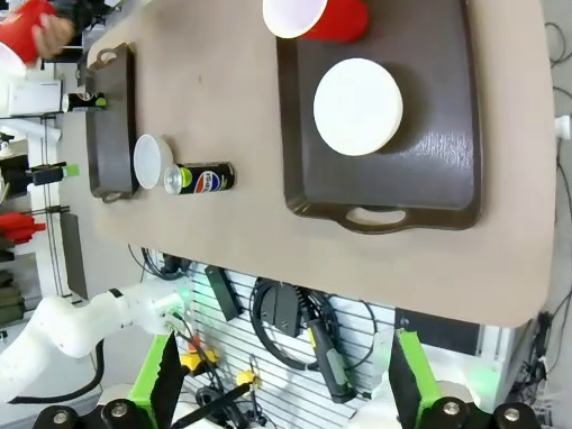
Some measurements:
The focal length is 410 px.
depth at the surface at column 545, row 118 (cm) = 36.2
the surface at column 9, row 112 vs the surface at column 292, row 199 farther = surface at column 9, row 112
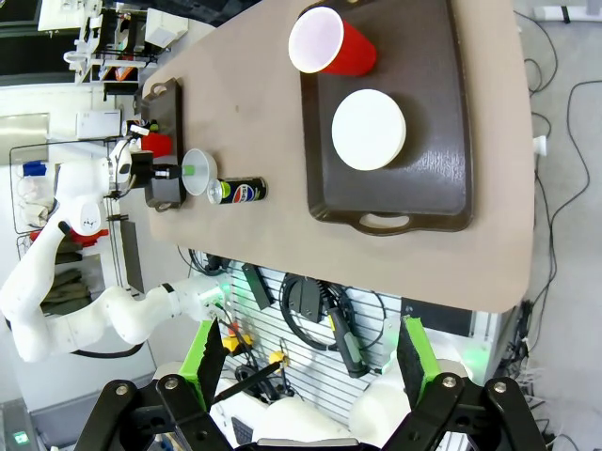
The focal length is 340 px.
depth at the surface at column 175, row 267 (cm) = 324.8
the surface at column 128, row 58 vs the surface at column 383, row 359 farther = surface at column 128, row 58
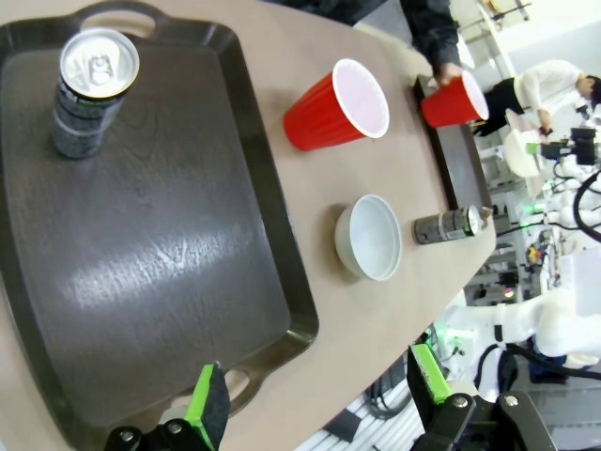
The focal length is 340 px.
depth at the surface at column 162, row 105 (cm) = 31.8
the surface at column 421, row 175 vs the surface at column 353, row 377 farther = surface at column 421, row 175
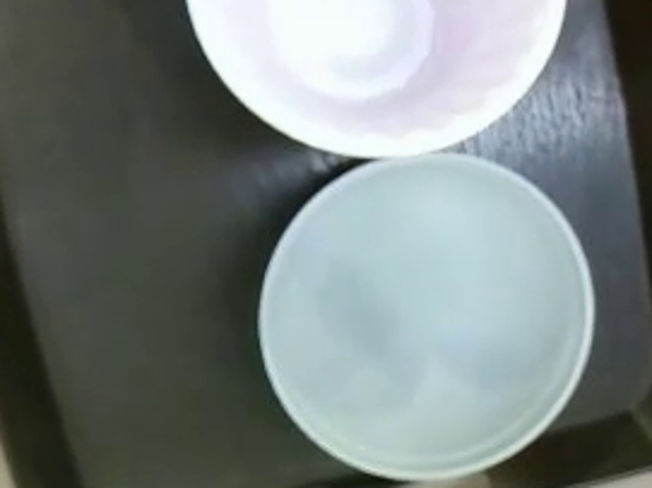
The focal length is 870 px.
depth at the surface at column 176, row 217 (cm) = 34.1
